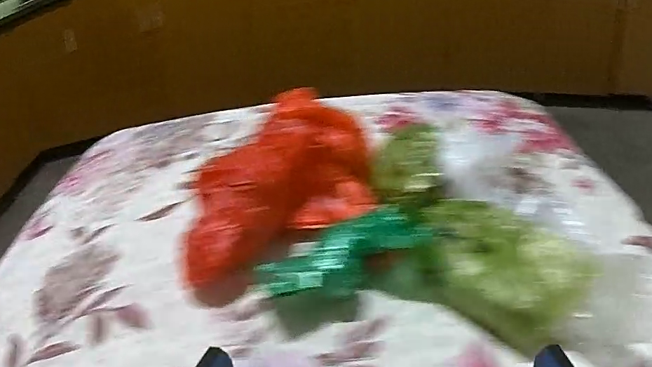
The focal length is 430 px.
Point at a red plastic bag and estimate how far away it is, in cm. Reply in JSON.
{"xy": [303, 170], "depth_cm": 27.5}
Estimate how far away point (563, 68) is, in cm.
162.7
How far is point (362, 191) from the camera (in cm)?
29.1
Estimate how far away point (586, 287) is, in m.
0.193
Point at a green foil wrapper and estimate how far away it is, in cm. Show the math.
Position in the image: (510, 275)
Edges: (464, 314), (526, 220)
Size in pixels = √((526 - 464)² + (314 - 220)²) = 113 px
Actual size ≈ 5.9 cm
Depth = focal length × actual size / size in pixels = 430 × 5.9 / 113 = 22.5 cm
